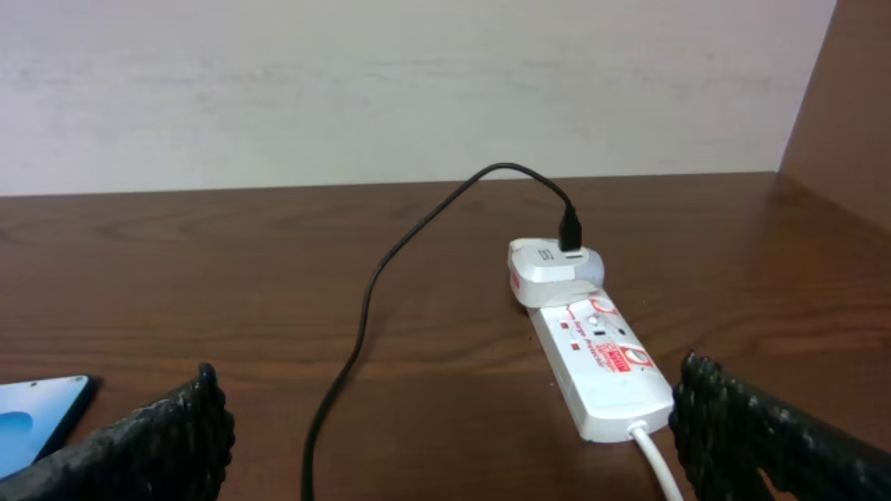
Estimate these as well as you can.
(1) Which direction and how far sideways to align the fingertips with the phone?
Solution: Left 10.0in.
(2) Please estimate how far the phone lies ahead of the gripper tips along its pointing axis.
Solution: 5.7in.
